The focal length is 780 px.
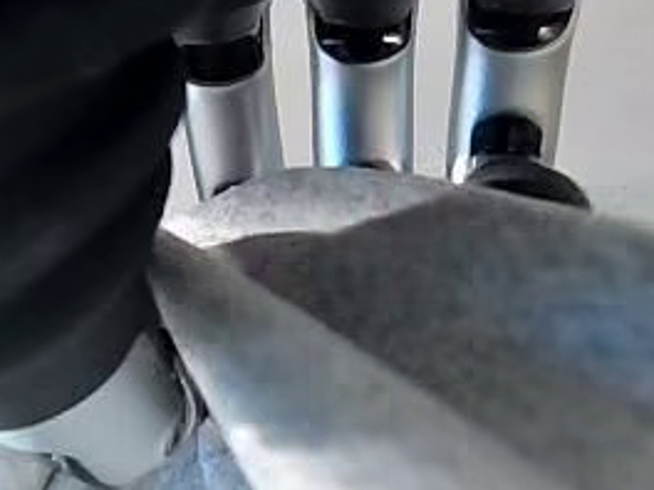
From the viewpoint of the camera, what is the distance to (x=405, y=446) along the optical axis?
0.317 ft

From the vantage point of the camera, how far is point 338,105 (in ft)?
0.459

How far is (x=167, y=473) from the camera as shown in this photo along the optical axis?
0.370 feet

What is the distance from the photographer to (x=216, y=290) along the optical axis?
0.342 ft

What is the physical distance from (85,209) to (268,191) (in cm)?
5.6

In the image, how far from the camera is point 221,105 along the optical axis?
0.124 meters

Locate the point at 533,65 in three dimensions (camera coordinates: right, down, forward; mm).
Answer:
(34, -30, 131)

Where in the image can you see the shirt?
(556, 434)

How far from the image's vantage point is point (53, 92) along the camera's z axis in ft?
0.202

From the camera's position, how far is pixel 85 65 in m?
0.061

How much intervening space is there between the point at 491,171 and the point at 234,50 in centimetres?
4.9

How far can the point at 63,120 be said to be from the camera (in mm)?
66

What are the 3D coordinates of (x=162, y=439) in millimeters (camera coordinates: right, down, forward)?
(-23, 27, 108)

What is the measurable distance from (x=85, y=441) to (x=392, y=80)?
7.9cm

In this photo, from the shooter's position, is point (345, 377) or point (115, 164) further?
point (345, 377)

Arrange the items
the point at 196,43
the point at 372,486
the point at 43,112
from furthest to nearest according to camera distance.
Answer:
the point at 196,43 → the point at 372,486 → the point at 43,112

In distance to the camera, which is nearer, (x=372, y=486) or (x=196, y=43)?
(x=372, y=486)

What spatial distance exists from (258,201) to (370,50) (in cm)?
3.2
